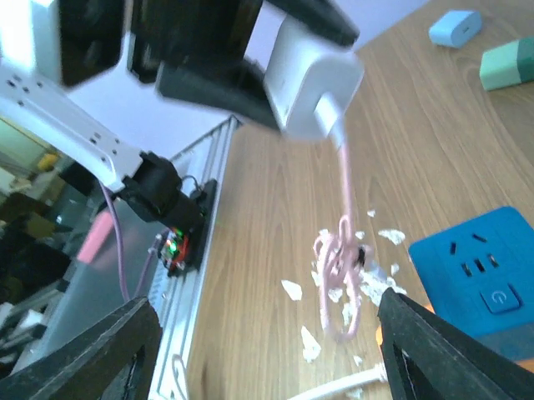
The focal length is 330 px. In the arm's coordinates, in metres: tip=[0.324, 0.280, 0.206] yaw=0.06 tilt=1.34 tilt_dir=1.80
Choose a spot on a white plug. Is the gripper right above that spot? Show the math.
White plug: at (310, 70)
Where the gripper would land: below the image
Error right in the image ≈ 0.037 m
Error up in the image ≈ 0.081 m
Image right, in the arm's axes = (cos(yaw), sin(yaw)) = (cos(0.06), sin(0.06)) = (0.998, 0.060)
Image up, in the arm's axes = (-sin(yaw), cos(yaw)) = (-0.060, 0.998)
Move = error right × image right + error up × image up = 0.037 × (0.998, 0.060) + 0.081 × (-0.060, 0.998) = (0.032, 0.083) m
Goal = tip + move = (0.324, 0.280) + (0.032, 0.083) = (0.356, 0.363) m
Length of the move = √(0.032² + 0.083²) = 0.089 m
Lined up (within 0.02 m)? 0.089 ≥ 0.02, so no
